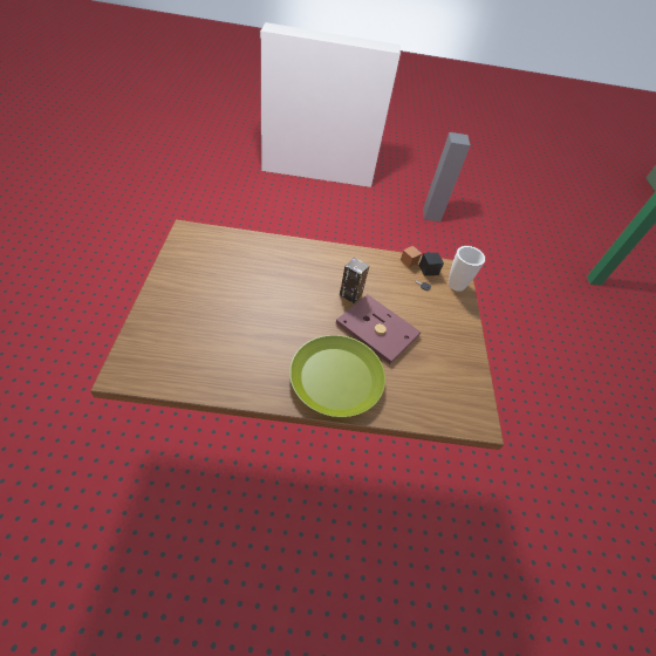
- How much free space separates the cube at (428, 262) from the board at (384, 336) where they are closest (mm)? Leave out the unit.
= 195
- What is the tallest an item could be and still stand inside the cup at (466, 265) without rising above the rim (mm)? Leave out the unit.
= 108
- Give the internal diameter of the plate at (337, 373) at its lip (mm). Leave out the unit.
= 214
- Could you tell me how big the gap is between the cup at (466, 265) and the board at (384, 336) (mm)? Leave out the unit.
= 207
